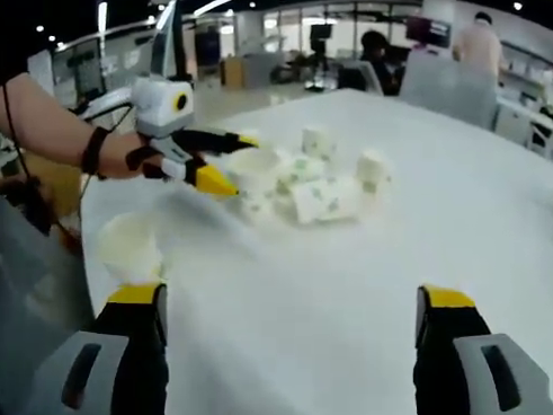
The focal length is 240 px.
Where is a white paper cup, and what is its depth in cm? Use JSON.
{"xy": [333, 199], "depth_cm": 28.7}
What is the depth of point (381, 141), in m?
0.561
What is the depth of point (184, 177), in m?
0.252
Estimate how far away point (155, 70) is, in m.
0.618
